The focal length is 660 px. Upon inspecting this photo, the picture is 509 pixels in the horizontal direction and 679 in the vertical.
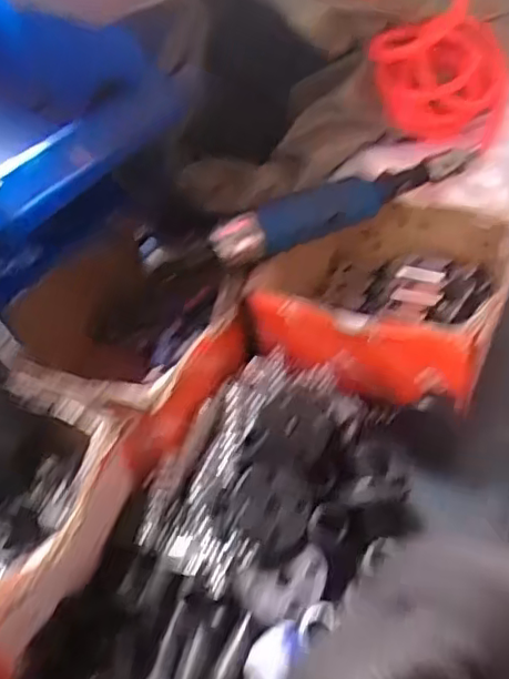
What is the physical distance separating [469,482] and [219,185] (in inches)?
12.62

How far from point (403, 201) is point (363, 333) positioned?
142 millimetres

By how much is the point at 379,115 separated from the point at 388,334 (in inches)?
9.01

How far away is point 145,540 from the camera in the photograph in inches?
14.46

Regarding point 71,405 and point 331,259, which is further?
point 331,259

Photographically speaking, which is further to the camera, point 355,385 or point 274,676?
point 355,385

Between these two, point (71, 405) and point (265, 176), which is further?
point (265, 176)

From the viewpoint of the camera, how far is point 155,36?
562mm

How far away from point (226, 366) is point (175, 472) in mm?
90

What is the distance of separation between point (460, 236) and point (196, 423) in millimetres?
260

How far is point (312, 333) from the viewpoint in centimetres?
42.6

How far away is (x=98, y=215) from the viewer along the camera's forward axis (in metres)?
0.518

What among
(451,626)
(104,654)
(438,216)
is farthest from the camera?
(438,216)

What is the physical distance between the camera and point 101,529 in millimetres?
377

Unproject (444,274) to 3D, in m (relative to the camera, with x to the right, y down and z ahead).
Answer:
(0.143, -0.049, 0.488)

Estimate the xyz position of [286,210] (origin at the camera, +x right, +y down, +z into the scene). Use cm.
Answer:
(2.3, -9.3, 46.8)

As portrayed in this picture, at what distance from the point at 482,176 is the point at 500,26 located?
0.142 m

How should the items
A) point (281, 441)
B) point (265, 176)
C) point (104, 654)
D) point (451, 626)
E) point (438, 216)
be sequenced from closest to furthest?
1. point (451, 626)
2. point (104, 654)
3. point (281, 441)
4. point (438, 216)
5. point (265, 176)

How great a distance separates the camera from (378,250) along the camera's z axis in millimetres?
523

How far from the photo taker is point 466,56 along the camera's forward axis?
55.2cm

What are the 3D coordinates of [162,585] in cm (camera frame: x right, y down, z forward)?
(-4.7, 12.8, 36.2)

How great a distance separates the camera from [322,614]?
333 mm

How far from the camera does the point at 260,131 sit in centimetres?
65.3
